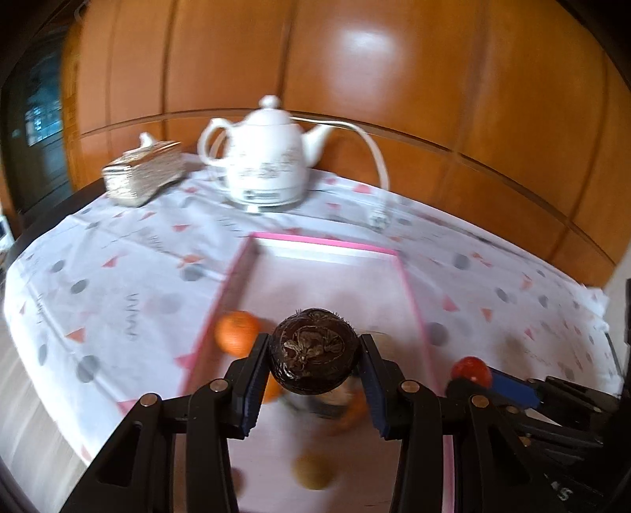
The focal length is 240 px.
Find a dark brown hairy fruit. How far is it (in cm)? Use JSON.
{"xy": [314, 357], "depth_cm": 9.8}
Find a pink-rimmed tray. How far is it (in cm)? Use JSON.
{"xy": [327, 242], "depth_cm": 29.5}
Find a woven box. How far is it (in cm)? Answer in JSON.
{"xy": [144, 180], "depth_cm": 37.3}
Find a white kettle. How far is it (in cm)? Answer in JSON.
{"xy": [270, 166], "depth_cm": 34.4}
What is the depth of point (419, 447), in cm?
4.9
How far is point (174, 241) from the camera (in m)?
0.30
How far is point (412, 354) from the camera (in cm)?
21.1
